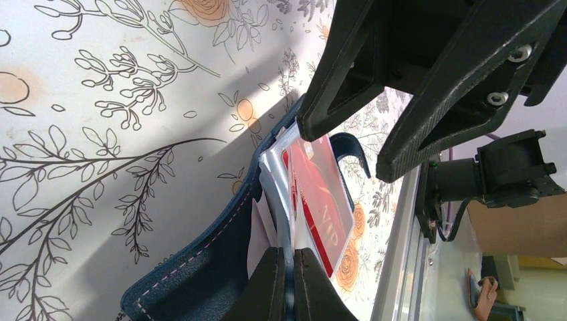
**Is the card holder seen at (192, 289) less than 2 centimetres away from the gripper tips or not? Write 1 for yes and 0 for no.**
0

